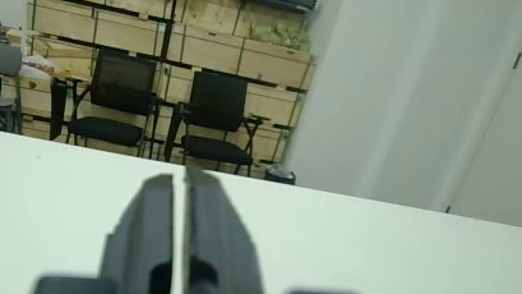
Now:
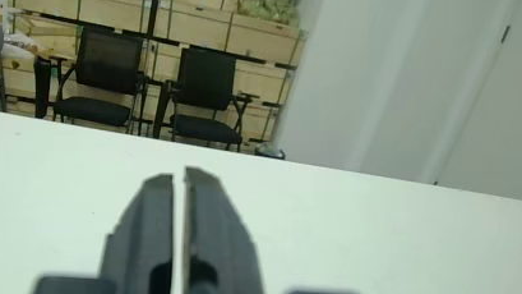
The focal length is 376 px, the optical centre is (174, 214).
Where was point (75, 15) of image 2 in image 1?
[91, 39]
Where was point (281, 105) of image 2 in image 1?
[292, 127]
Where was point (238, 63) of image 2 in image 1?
[249, 86]
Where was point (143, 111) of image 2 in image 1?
[155, 132]
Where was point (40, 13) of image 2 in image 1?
[57, 36]
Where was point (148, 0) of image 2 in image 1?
[162, 25]
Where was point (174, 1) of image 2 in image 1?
[187, 26]
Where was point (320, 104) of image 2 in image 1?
[331, 127]
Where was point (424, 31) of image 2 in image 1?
[435, 57]
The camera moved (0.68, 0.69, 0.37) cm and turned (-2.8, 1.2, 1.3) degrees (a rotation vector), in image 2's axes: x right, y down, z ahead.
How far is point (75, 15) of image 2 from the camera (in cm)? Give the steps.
Same point in image 1: (91, 39)
Lens distortion: small
Corrected for the turn = (91, 39) rotated by (2.8, -1.2, -1.3) degrees = (76, 17)
Shift in y = 17 - 15 = 2 px, too small to triangulate
Depth ≈ 236.7 cm
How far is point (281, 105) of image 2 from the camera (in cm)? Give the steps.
Same point in image 1: (292, 127)
Lens distortion: small
Corrected for the turn = (292, 127) rotated by (2.8, -1.2, -1.3) degrees = (283, 105)
Shift in x = 283 - 281 = 2 px, too small to triangulate
Depth ≈ 244.1 cm
